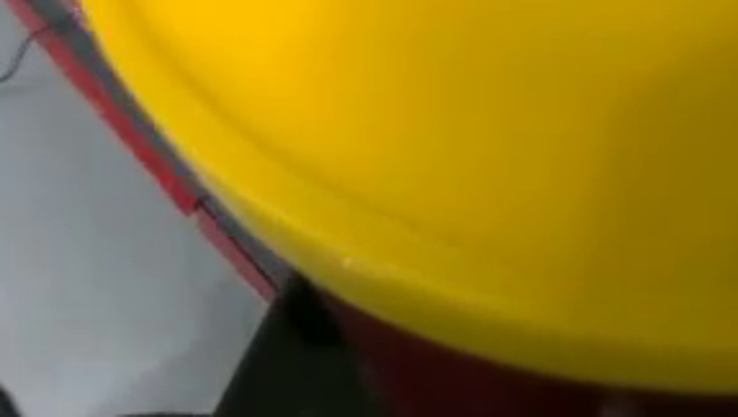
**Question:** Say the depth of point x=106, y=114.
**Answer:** 1.37m

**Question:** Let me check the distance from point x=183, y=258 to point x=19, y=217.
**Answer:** 0.28m

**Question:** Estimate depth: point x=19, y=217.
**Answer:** 1.36m

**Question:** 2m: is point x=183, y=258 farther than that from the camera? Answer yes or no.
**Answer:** No

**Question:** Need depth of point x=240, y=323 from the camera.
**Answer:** 1.21m

